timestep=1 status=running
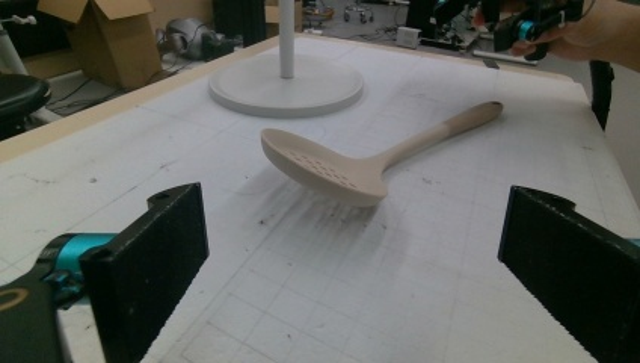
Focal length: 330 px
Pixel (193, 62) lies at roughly 234 cm from the camera.
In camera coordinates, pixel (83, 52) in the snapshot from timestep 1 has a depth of 199 cm.
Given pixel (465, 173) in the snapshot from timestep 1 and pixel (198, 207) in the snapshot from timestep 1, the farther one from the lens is pixel (465, 173) in the snapshot from timestep 1.
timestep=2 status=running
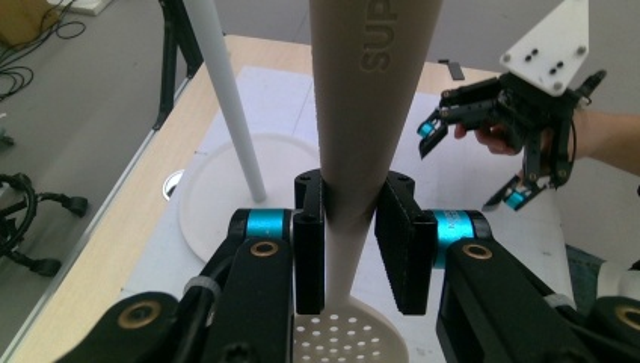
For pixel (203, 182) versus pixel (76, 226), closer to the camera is pixel (203, 182).
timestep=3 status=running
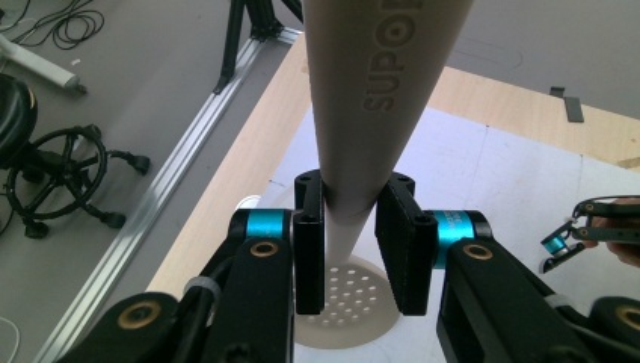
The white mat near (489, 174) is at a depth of 44 cm.
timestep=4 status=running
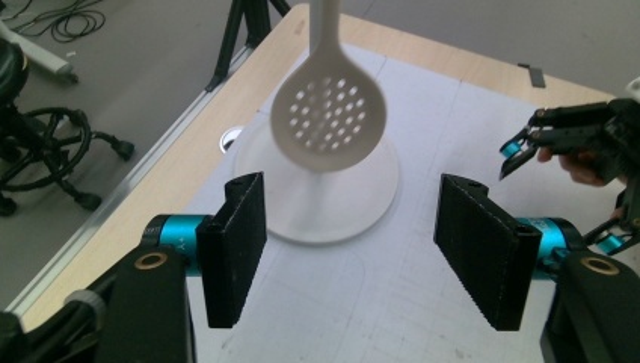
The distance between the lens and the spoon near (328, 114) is 30 cm.
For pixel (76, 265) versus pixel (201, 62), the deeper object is pixel (201, 62).
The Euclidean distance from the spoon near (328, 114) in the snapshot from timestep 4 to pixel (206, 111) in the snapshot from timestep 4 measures 28 cm.
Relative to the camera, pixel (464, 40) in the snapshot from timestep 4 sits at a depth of 152 cm.
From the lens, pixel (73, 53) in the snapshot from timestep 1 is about 215 cm away.
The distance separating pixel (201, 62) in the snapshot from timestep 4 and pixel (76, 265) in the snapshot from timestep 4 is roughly 125 cm.
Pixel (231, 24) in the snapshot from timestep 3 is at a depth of 120 cm.
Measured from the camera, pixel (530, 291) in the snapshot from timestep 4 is 36 cm away.
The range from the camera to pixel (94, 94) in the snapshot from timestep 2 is 144 cm.
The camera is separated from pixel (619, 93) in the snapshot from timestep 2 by 138 cm.
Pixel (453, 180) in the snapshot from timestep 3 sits 44 cm from the camera.
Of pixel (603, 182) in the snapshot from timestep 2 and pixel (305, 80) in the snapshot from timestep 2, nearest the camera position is pixel (305, 80) in the snapshot from timestep 2.
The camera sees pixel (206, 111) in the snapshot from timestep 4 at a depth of 50 cm.
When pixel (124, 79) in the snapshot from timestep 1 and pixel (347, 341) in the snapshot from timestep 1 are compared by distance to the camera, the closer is pixel (347, 341) in the snapshot from timestep 1.
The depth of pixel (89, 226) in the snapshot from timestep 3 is 112 cm.
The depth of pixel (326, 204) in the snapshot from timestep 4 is 39 cm.
